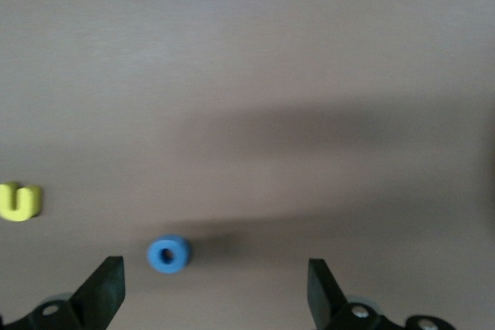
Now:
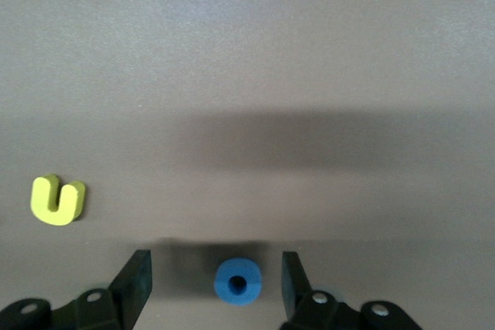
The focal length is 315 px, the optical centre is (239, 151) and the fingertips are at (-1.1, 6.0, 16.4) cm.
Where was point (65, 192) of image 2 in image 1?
[21, 195]
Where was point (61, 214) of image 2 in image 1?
[21, 212]
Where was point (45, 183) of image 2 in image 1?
[4, 189]
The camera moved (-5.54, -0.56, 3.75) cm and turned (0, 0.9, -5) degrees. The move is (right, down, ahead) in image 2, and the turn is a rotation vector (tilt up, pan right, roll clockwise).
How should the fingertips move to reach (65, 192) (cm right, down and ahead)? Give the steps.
In image 1: (21, 195)
Lens distortion: small
With the camera's turn undone = (21, 195) rotated by (0, -0.9, 5) degrees = (11, 176)
Disparity in x = 11 - 65 = -54 px
Pixels from centre = 11 - 239 = -228 px
Depth = (focal length * move right - pixels from centre * move ahead) / disparity = (315 * (-5.54) - (-228) * 3.75) / (-54) = (-1745.1 - (-855)) / (-54) = -890.1 / (-54) = 16.5 cm
Right of the camera = (x - centre x) * depth / focal length = (65 - 239) * 16.5 / 315 = -9.1 cm
Down from the camera = (y - centre y) * depth / focal length = (192 - 151) * 16.5 / 315 = 2.1 cm
Offset = (right, down, depth) - fingertips = (-9.1, 2.1, 16.5) - (-1.1, 6.0, 16.4) = (-8.0, -3.9, 0.1) cm
Is that point where the fingertips would close? no
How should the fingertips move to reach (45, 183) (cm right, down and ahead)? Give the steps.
In image 1: (4, 189)
Lens distortion: small
With the camera's turn undone = (4, 189) rotated by (0, -0.9, 5) degrees = (-6, 168)
Disparity in x = -6 - 45 = -51 px
Pixels from centre = -6 - 239 = -245 px
Depth = (focal length * move right - pixels from centre * move ahead) / disparity = (315 * (-5.54) - (-245) * 3.75) / (-51) = (-1745.1 - (-918.75)) / (-51) = -826.35 / (-51) = 16.2 cm
Right of the camera ~ -10.1 cm
Down from the camera ~ 1.7 cm
Offset = (right, down, depth) - fingertips = (-10.1, 1.7, 16.2) - (-1.1, 6.0, 16.4) = (-9.0, -4.3, -0.2) cm
Is that point where the fingertips would close? no
